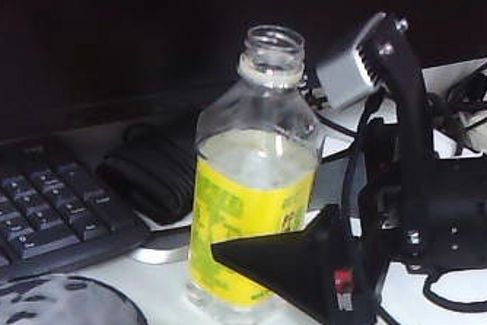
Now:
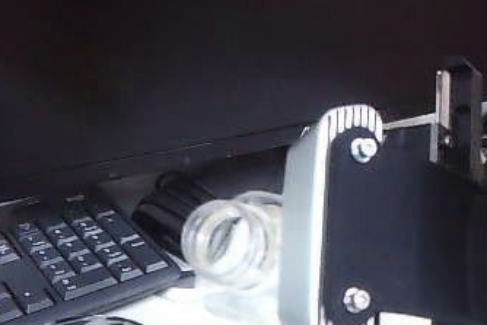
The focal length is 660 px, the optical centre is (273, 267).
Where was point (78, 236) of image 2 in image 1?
[36, 190]
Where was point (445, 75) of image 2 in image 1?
moved
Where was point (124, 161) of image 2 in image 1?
[88, 107]
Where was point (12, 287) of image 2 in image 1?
out of view
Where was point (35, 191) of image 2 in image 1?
out of view
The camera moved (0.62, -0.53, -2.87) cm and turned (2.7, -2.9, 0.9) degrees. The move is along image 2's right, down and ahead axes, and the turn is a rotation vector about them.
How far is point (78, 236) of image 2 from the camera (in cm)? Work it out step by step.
In image 1: (36, 190)
Lens distortion: small
With the camera's turn undone = (36, 190) rotated by (-2.7, 2.9, -0.9) degrees = (73, 226)
Disparity in y = 226 − 236 = -10 px
Pixels from centre = 226 − 267 = -41 px
Depth = (focal length × move down − pixels from centre × move ahead) / disparity = (660 × (-0.53) − (-41) × (-2.87)) / (-10) = (-349.8 − 117.67) / (-10) = -467.47 / (-10) = 46.7 cm
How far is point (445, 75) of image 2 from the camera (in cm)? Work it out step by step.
In image 1: it moved, so can't triangulate
Estimated depth ≈ 26.0 cm
